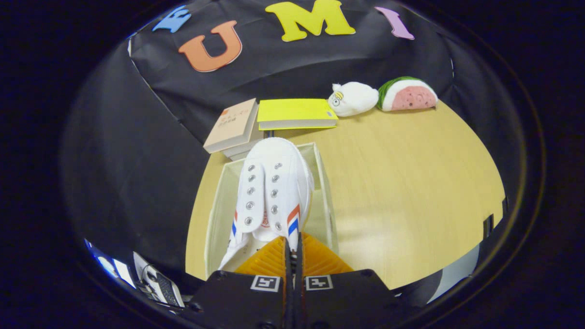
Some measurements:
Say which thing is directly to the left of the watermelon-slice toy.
A small white plush toy is directly to the left of it.

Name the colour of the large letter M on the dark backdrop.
Yellow

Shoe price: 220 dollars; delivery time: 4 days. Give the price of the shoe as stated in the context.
220 dollars

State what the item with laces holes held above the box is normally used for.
Wearing on a foot

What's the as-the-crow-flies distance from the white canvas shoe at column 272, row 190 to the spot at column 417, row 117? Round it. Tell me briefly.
Roughly 59 cm.

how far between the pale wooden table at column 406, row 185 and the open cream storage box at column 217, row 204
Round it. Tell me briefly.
Looks like 41 cm.

